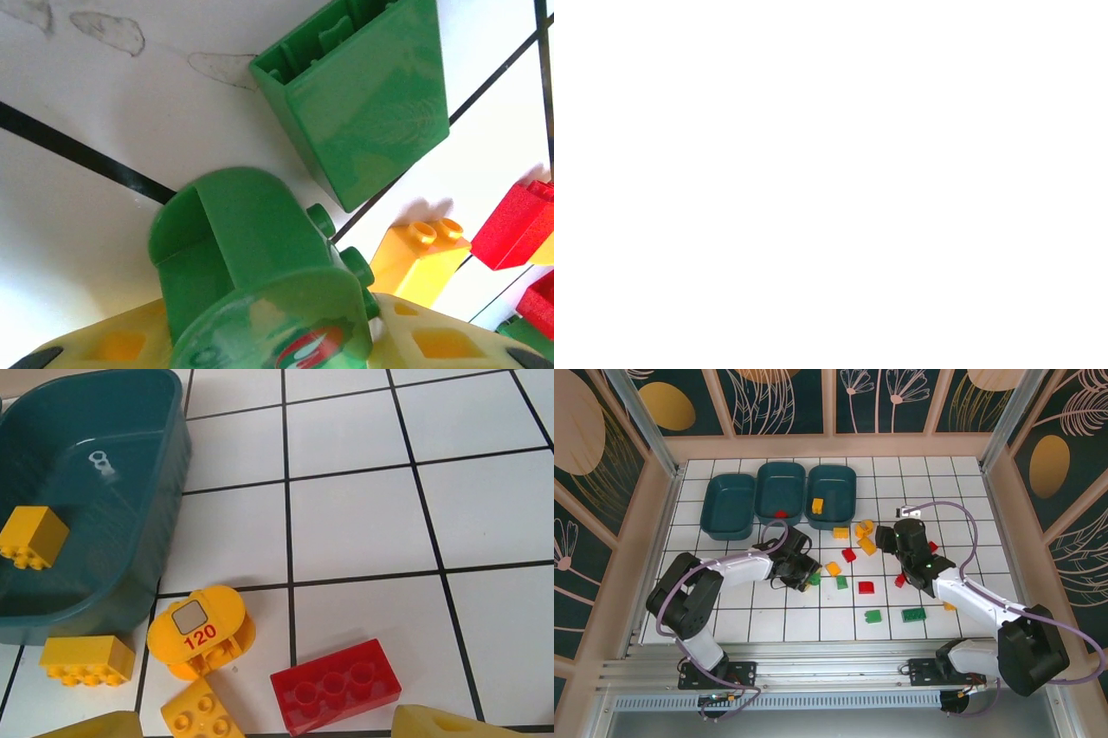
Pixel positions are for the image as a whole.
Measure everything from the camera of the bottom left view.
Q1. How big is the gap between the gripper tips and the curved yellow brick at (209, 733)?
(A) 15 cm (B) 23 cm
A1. (A) 15 cm

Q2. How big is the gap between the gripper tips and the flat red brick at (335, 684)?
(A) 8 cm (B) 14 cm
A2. (B) 14 cm

